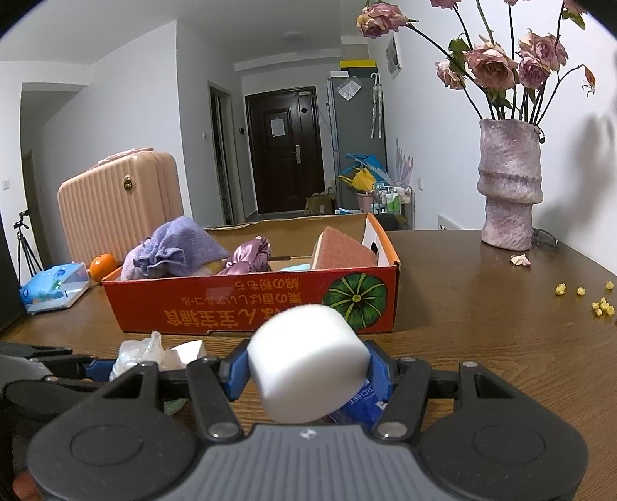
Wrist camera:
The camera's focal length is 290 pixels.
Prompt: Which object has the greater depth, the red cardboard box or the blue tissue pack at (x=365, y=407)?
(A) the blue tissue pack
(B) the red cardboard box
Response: (B) the red cardboard box

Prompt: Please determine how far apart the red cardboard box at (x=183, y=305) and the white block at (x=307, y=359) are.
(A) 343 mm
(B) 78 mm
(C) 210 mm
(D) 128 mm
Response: (C) 210 mm

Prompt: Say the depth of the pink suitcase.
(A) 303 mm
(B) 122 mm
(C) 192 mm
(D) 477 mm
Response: (D) 477 mm

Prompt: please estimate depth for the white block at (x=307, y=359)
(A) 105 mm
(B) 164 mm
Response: (A) 105 mm

